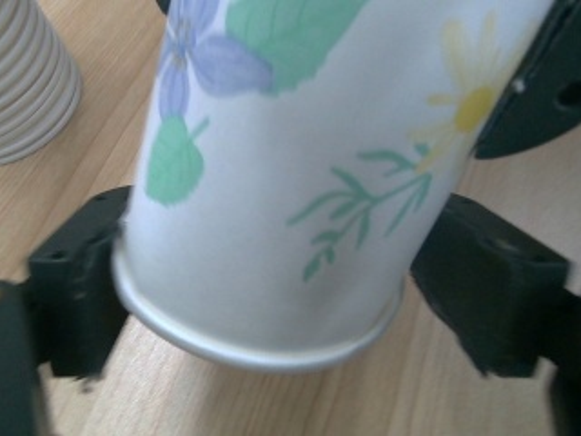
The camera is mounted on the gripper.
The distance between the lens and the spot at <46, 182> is 6 inches.
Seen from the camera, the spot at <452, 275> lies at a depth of 3 inches.
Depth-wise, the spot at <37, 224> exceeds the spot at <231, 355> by 3 inches.
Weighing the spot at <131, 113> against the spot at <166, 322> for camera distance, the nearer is the spot at <166, 322>.
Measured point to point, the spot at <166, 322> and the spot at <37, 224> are 4 inches apart.
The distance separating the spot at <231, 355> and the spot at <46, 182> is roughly 5 inches.
